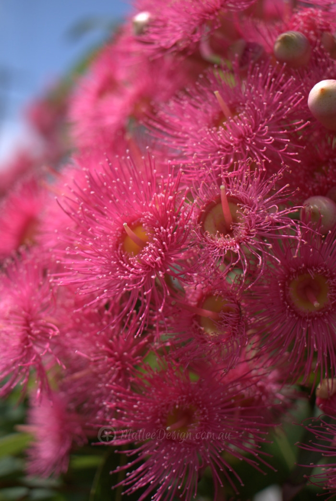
(1) What would you say the width of the flower center seen at (216, 308) is?
Solution: Looks like 0.5 inches.
(2) Guess how far the white bud cap seen at (292, 49) is from the lens.
Solution: Roughly 7.3 inches from the viewpoint.
(3) Let's figure out how wide the yellow flower center seen at (309, 292) is.
Solution: Close to 0.4 inches.
(4) Before I do anything, I need to know how wide the white bud cap seen at (292, 49) is.
Solution: Somewhere near 0.4 inches.
